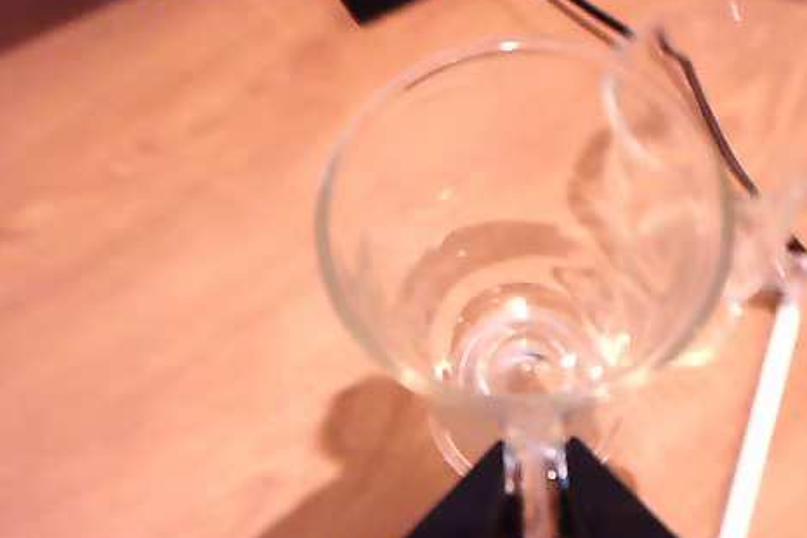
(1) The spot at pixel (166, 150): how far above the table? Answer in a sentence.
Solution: It's 0.000 m up.
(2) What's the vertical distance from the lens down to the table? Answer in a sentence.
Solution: The camera is at 0.263 m.
